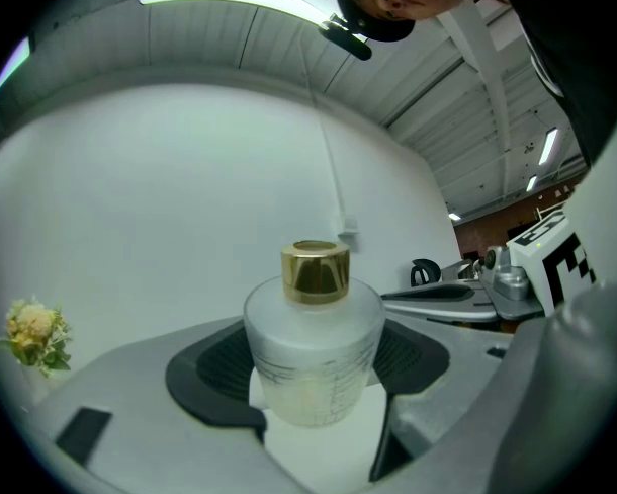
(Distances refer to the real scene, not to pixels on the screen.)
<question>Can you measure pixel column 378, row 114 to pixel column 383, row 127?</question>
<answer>14.8 cm.</answer>
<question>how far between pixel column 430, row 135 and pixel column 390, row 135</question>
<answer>66.2 cm.</answer>
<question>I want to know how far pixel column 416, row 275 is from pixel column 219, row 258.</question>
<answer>90.0 cm.</answer>
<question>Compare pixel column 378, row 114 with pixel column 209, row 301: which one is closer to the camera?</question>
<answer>Pixel column 209, row 301.</answer>
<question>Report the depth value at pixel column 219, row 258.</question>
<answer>39.2 cm.</answer>
